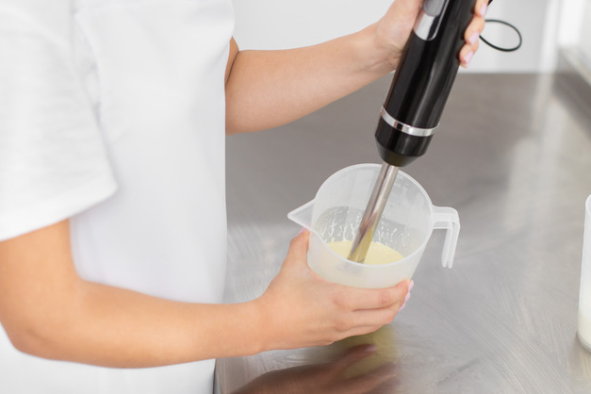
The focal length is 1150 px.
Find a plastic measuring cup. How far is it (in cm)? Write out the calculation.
Position in the image: (389, 232)
Edges: (287, 215), (459, 230)
Size in pixels = sqrt((459 - 287)^2 + (230 - 215)^2) = 173 px
Physical size: about 17.8 cm
Distance from the camera = focal length * physical size / size in pixels = 1150 * 17.8 / 173 = 118.3 cm
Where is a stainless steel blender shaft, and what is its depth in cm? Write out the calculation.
Position in the image: (373, 212)
Edges: (354, 261), (391, 165)
Size in pixels = sqrt((391 - 354)^2 + (261 - 165)^2) = 103 px
Physical size: about 10.0 cm
Distance from the camera = focal length * physical size / size in pixels = 1150 * 10.0 / 103 = 111.7 cm
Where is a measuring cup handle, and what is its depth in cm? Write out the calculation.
Position in the image: (451, 234)
Edges: (445, 207), (451, 267)
Size in pixels = sqrt((451 - 445)^2 + (267 - 207)^2) = 60 px
Physical size: about 6.0 cm
Distance from the camera = focal length * physical size / size in pixels = 1150 * 6.0 / 60 = 115.0 cm
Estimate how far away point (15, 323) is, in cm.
95.3
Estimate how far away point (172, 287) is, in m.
1.129
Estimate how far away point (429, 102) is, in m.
1.044
